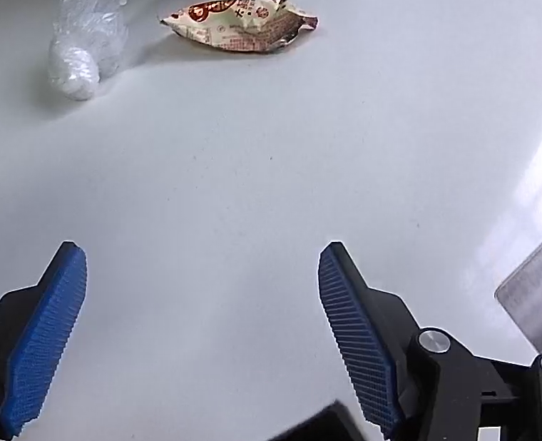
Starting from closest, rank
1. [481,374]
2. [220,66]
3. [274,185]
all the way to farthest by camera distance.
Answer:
1. [481,374]
2. [274,185]
3. [220,66]

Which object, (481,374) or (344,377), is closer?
(481,374)

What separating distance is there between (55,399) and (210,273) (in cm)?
10.7

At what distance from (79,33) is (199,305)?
0.215 meters

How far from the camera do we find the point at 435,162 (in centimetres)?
25.3

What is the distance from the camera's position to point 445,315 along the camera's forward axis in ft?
0.674

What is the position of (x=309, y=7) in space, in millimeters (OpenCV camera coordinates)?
(38, -181, 347)

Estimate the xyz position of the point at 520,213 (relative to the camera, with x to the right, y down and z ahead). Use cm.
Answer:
(14.8, 0.2, 22.8)

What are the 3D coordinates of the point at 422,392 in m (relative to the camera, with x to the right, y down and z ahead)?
(0.030, 0.034, 0.076)

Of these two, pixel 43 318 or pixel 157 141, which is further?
pixel 157 141

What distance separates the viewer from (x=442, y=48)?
0.306 meters

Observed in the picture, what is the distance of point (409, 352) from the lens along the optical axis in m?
0.084

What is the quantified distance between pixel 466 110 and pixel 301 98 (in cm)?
11.6

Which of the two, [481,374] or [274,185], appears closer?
[481,374]

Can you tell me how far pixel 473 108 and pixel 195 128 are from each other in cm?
19.2

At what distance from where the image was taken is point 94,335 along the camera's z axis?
212 millimetres

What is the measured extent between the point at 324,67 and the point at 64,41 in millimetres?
195

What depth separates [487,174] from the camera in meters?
0.245

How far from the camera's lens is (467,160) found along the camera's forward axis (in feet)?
0.825

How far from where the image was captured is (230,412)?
0.623 ft

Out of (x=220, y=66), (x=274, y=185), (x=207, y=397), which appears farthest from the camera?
(x=220, y=66)

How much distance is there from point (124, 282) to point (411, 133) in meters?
0.193

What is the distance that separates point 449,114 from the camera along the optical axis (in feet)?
0.888
